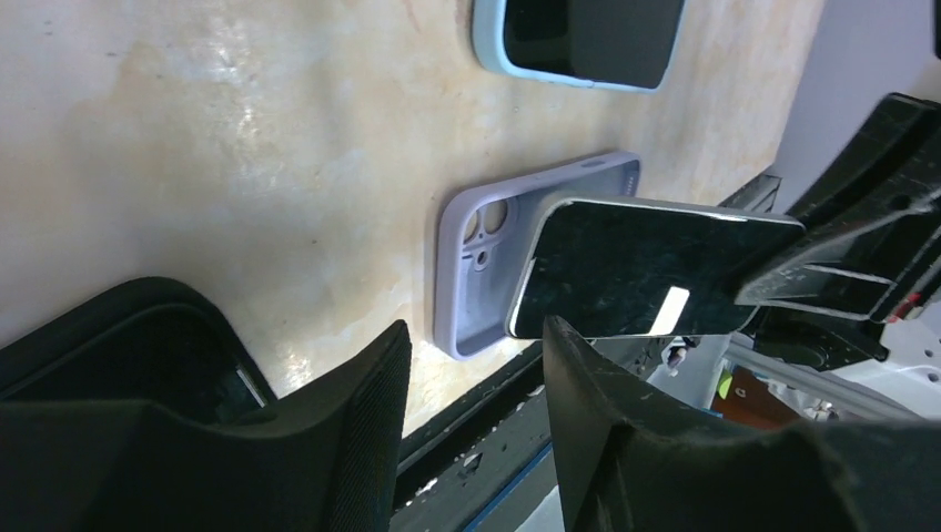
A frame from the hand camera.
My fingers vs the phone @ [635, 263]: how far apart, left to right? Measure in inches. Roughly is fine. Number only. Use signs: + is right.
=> 3
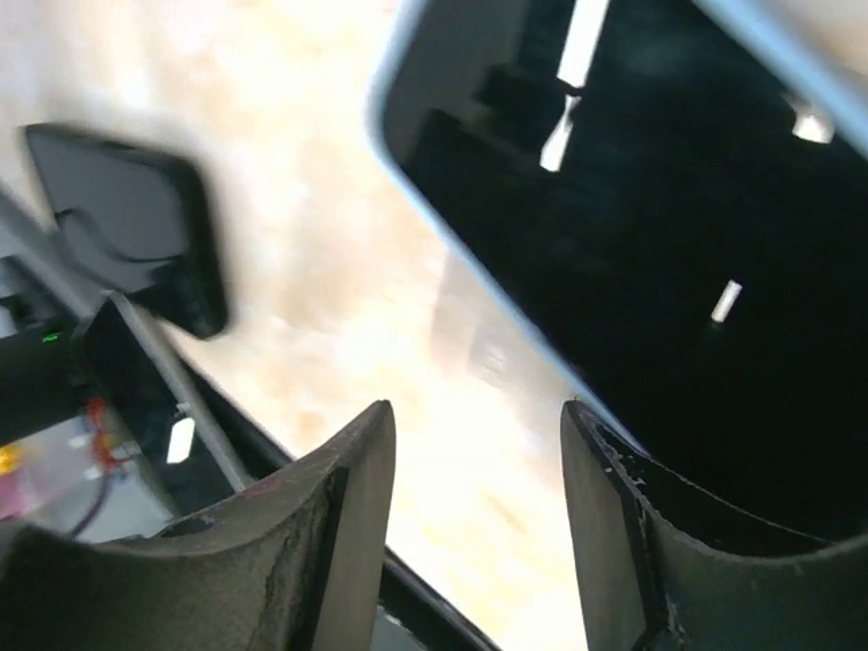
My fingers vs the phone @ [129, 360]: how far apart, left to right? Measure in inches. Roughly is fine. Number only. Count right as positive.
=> -8
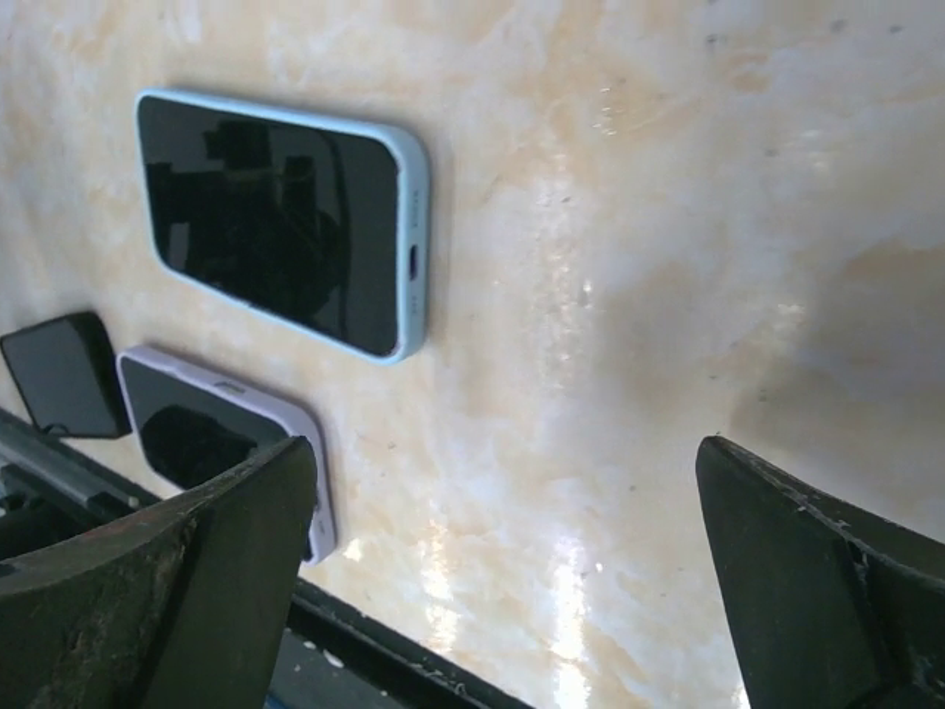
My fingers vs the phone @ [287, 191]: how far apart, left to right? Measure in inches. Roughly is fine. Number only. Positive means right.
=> -3
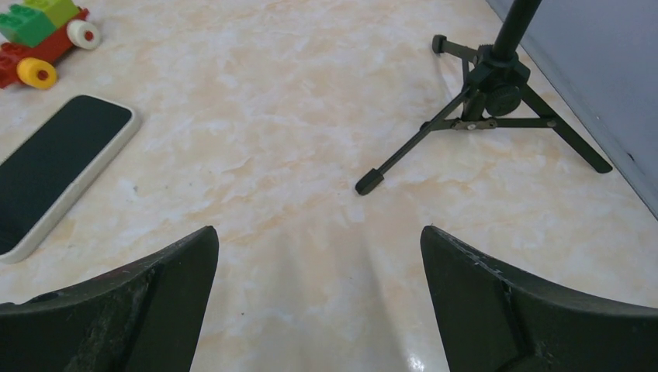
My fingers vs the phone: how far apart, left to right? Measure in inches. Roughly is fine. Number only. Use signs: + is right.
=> -9
